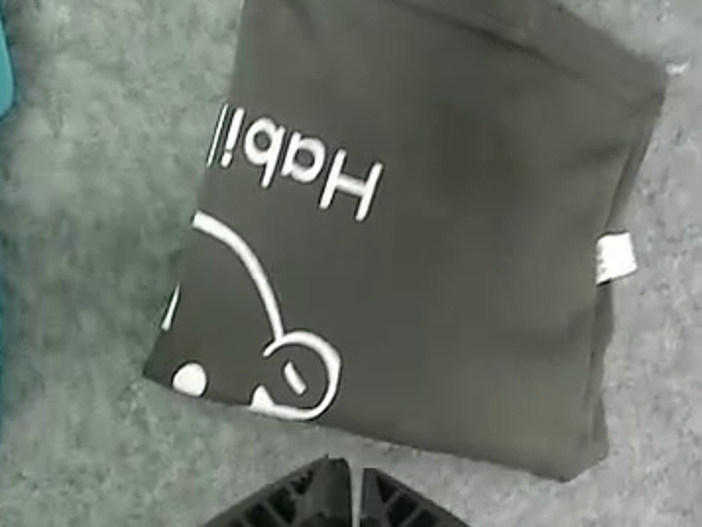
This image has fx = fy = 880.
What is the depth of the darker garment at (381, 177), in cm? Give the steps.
Physical size ~ 14.0 cm
Edges: (213, 141), (613, 228)
Size in pixels = sqrt((613 - 213)**2 + (228 - 141)**2) = 409 px
Distance from the camera = focal length * physical size / size in pixels = 880 * 14.0 / 409 = 30.1 cm
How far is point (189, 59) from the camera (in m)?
0.30
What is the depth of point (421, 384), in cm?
29.6
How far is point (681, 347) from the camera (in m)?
0.35
